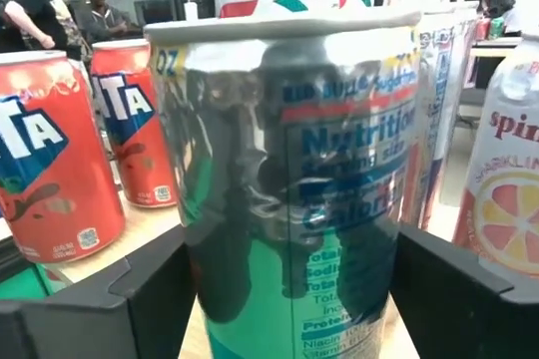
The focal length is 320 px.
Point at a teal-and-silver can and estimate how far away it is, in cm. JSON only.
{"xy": [298, 189], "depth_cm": 6.1}
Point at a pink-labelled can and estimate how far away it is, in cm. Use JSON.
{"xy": [528, 189], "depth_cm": 11.7}
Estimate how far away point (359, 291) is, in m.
0.076
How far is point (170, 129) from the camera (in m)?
0.067
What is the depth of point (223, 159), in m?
0.061
